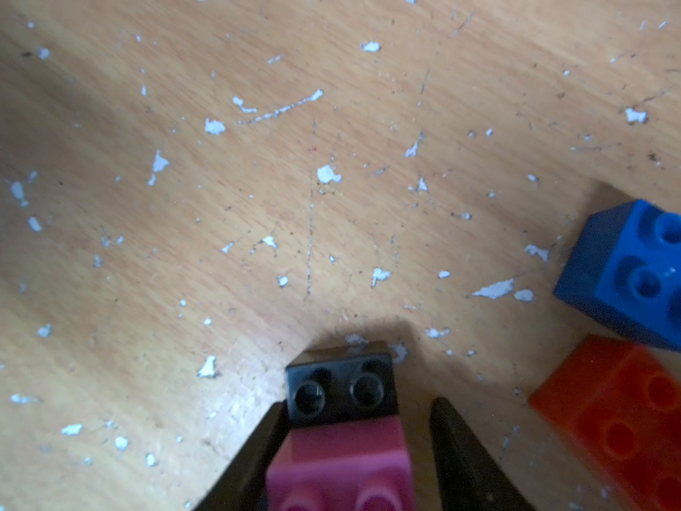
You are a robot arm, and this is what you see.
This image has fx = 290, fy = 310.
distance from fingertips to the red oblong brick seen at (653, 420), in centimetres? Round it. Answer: 8 cm.
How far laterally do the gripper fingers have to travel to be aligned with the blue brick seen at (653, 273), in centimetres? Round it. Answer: Right 8 cm.
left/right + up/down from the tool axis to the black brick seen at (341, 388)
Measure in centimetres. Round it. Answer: Left 0 cm, then up 2 cm.
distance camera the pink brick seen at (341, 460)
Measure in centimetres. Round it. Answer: 6 cm.
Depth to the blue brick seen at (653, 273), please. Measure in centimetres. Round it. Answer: 8 cm.
